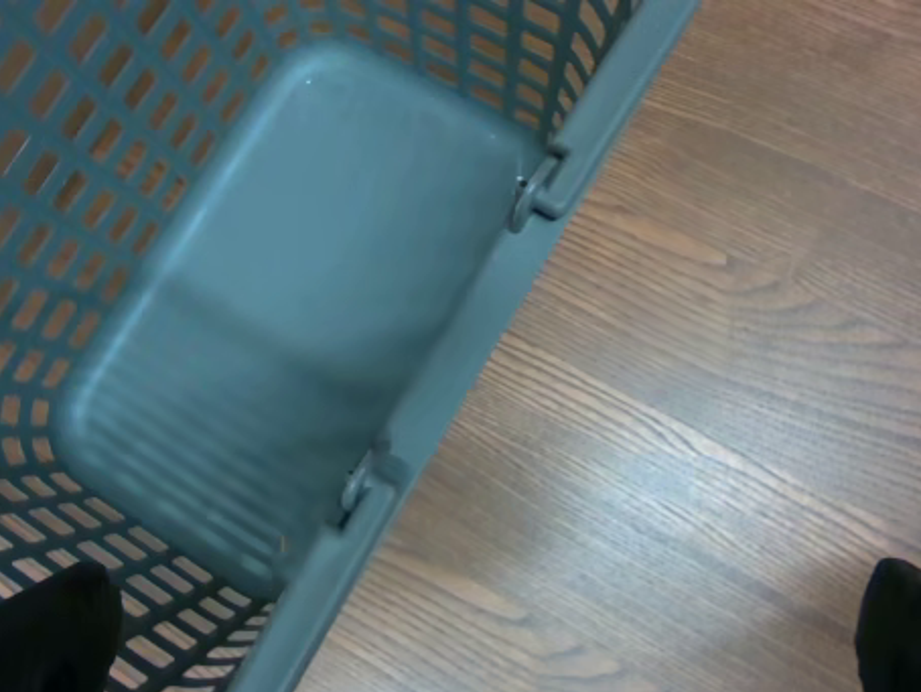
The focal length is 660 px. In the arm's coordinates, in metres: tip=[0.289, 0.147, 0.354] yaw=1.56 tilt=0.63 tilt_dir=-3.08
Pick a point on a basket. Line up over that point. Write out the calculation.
Basket: at (193, 212)
Going straight down, the gripper lands at: (493, 508)
Offset right in the picture ~ -0.214 m
Offset up in the picture ~ 0.206 m
Picture right, in the arm's axes = (cos(yaw), sin(yaw)) = (cos(1.56), sin(1.56)) = (0.011, 1.000)
Picture up, in the arm's axes = (-sin(yaw), cos(yaw)) = (-1.000, 0.011)
Move = offset right * picture right + offset up * picture up = -0.214 * (0.011, 1.000) + 0.206 * (-1.000, 0.011) = (-0.208, -0.212) m
Target = tip + move = (0.289, 0.147) + (-0.208, -0.212) = (0.081, -0.065) m
Distance to move = sqrt((-0.208)**2 + (-0.212)**2) = 0.297 m
Lined up before the move (within 0.02 m)? 0.297 >= 0.02, so no
